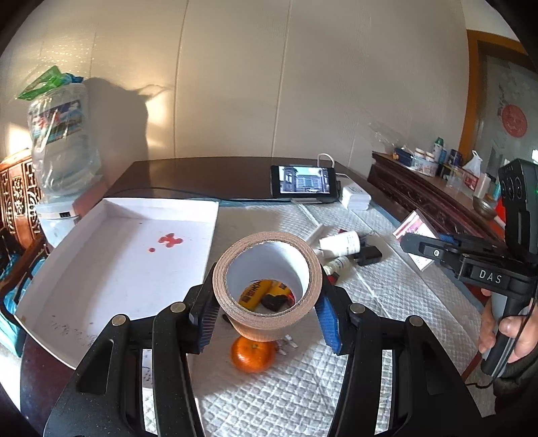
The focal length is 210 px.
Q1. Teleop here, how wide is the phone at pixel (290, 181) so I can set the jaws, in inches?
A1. 3.0 inches.

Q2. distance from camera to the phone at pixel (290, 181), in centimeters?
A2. 44.3 centimeters.

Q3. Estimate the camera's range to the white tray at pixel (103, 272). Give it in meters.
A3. 0.220 meters.

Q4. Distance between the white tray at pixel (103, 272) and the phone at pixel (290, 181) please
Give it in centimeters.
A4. 39.3 centimeters.

